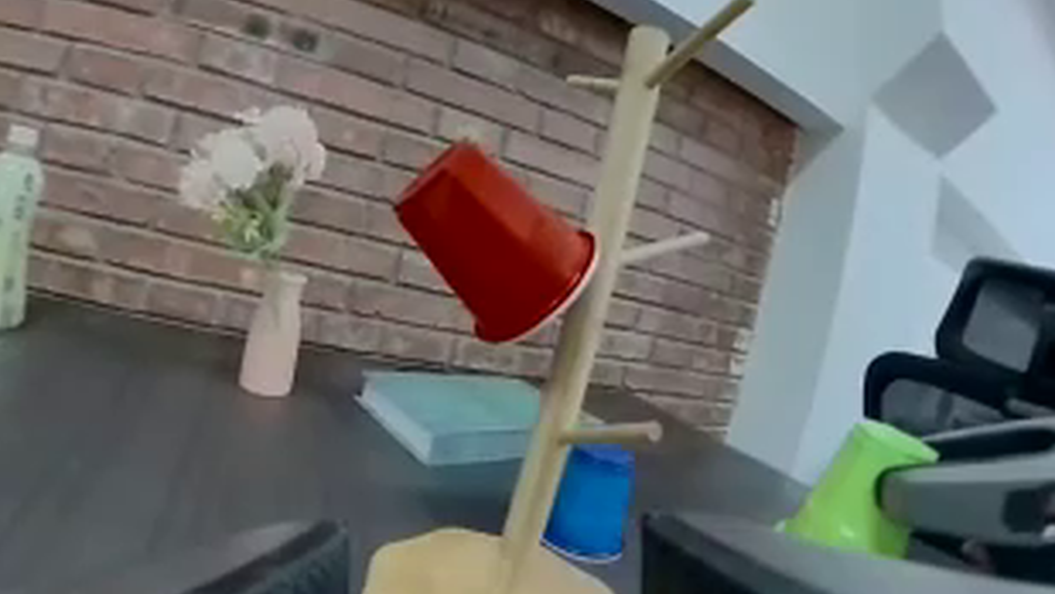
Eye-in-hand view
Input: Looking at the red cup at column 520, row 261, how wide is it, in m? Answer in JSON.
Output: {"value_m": 0.05}
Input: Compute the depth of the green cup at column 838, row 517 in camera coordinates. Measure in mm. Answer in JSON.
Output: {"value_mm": 206}
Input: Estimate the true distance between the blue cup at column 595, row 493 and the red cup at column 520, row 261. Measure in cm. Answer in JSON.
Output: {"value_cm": 24}
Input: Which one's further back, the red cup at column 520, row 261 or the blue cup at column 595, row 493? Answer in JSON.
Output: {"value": "blue cup"}
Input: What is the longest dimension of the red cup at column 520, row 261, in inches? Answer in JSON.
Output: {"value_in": 3}
